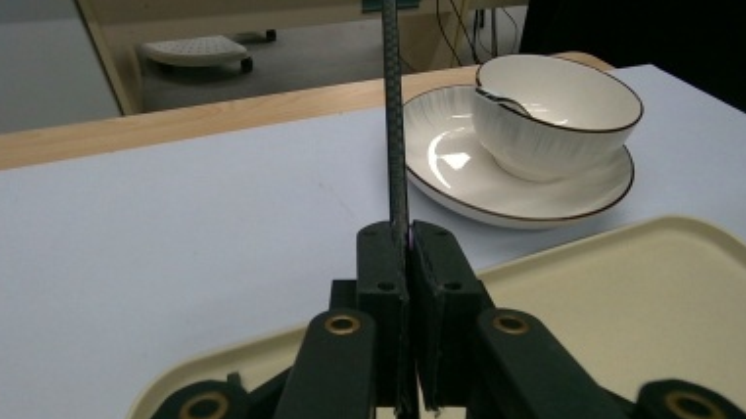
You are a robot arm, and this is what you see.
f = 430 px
**Figure out whether the bowl near [549, 139] or the saucer near [455, 171] is nearer the camera.**
bowl

**I'm about to grab the bowl near [549, 139]. How wide is it (centimeters)? Leave out the unit.**
10.1

**What distance separates the saucer near [455, 171] from the bowl near [549, 139] (centimeters)? Leave out the unit.**
7.8

